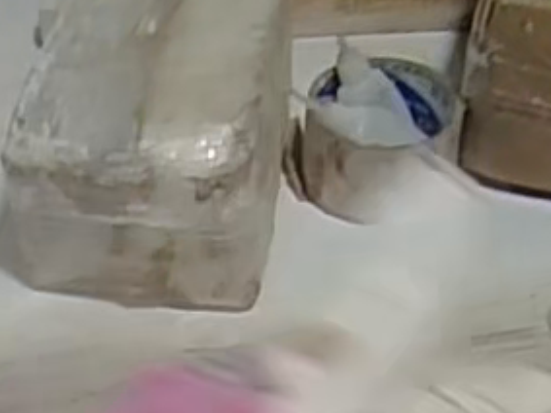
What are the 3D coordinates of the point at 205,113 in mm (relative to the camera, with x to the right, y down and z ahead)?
(-34, -44, 542)

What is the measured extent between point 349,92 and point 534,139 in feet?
0.339

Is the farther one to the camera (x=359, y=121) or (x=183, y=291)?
(x=359, y=121)

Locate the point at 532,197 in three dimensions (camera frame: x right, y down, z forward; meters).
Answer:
(0.145, -0.005, 0.663)

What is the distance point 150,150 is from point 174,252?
0.191ft

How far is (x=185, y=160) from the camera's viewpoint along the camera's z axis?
0.527 metres

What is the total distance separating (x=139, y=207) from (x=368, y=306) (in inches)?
8.34

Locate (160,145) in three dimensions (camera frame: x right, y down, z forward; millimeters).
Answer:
(-54, -29, 530)

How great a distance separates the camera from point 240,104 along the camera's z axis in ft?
1.809

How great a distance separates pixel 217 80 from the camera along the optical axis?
22.16 inches

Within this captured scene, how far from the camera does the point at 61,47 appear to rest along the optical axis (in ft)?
1.943

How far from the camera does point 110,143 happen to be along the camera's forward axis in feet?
1.744

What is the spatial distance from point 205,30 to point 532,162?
19.4 centimetres

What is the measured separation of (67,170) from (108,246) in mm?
49

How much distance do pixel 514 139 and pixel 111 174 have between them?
0.229 meters

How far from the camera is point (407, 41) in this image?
781 mm

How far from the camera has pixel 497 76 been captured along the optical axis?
1.980ft

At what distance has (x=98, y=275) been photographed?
1.881ft

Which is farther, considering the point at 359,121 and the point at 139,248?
the point at 359,121

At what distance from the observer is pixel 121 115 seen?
0.547 metres
